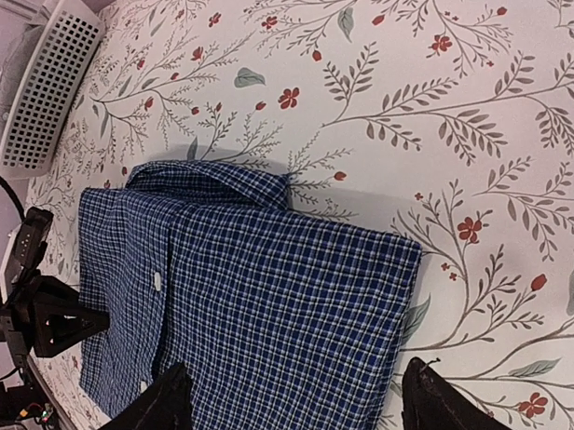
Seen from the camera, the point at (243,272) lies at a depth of 172 millimeters.
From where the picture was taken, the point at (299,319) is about 158 millimeters away.
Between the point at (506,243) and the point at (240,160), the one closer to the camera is the point at (506,243).
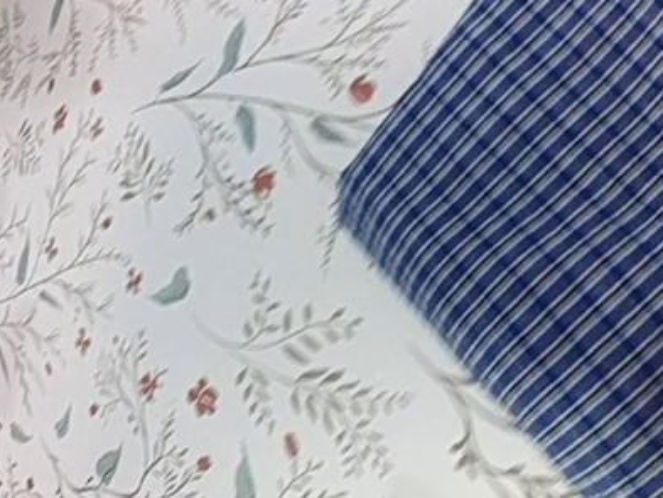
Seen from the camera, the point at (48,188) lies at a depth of 317 millimeters.
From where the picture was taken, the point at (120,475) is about 262 millimeters away.
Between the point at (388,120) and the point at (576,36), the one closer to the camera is the point at (576,36).
